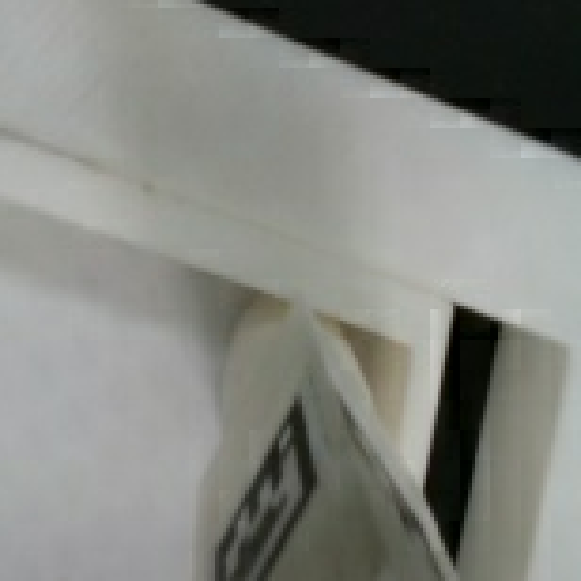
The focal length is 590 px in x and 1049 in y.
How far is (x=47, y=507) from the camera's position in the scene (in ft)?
0.481

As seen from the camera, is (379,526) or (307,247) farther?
(307,247)

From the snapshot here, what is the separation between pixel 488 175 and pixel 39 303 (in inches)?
4.01

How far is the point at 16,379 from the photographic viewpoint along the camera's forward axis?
0.142 m

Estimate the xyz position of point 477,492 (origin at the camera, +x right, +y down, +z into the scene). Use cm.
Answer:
(4.9, 3.0, 15.7)

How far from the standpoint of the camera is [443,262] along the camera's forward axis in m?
0.121

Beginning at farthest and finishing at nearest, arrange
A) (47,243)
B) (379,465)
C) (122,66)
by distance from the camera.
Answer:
1. (47,243)
2. (122,66)
3. (379,465)

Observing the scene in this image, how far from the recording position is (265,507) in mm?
90

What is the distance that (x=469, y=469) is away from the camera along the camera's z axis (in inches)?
6.27

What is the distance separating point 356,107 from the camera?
11.5 centimetres

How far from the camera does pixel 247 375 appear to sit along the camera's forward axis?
128 mm

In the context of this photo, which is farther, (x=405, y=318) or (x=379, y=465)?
(x=405, y=318)

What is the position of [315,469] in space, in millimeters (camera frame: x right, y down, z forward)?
(3, 14, 81)

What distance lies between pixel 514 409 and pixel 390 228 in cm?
4.8

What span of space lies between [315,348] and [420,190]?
1.27 inches

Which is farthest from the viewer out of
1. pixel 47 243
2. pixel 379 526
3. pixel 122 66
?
pixel 47 243

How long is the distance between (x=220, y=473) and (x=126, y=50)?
47 mm

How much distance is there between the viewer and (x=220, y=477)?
0.349 feet

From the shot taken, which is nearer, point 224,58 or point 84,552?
point 224,58

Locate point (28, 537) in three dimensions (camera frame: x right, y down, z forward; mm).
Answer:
(-65, 35, 147)

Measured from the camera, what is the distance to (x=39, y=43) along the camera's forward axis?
4.26 inches

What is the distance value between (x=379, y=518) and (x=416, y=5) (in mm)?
95
